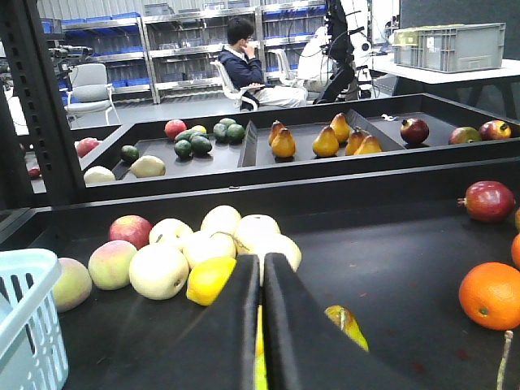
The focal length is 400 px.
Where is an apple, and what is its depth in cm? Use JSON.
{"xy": [414, 129], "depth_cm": 116.4}
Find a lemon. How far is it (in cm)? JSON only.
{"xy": [208, 276], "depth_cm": 56.2}
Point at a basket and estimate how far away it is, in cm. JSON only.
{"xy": [33, 357], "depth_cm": 39.4}
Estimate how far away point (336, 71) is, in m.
2.51
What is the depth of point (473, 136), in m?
1.03
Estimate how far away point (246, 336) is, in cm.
7.5
